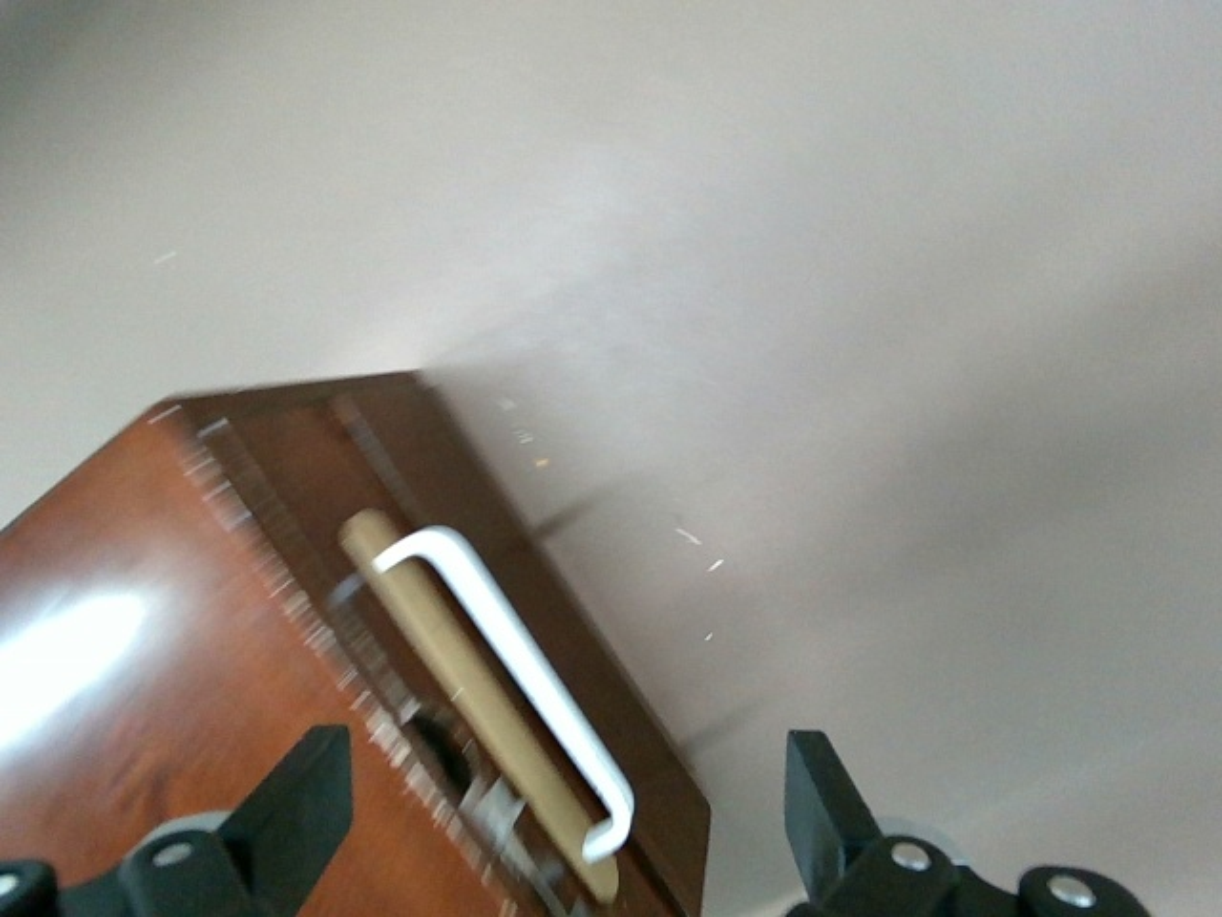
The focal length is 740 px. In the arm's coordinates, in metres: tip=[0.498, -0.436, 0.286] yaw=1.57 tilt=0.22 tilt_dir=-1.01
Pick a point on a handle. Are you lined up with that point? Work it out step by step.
Handle: at (526, 652)
Going straight down, the gripper lands at: (690, 471)
Offset right in the image ~ -0.055 m
Offset up in the image ~ -0.046 m
Image right, in the arm's axes = (cos(yaw), sin(yaw)) = (cos(1.57), sin(1.57)) = (0.001, 1.000)
Image up, in the arm's axes = (-sin(yaw), cos(yaw)) = (-1.000, 0.001)
Move = offset right * image right + offset up * image up = -0.055 * (0.001, 1.000) + (-0.046) * (-1.000, 0.001) = (0.046, -0.055) m
New position = tip + move = (0.498, -0.436) + (0.046, -0.055) = (0.544, -0.491) m
Length of the move = sqrt(0.046**2 + (-0.055)**2) = 0.072 m
Lined up (within 0.02 m)? 0.072 >= 0.02, so no
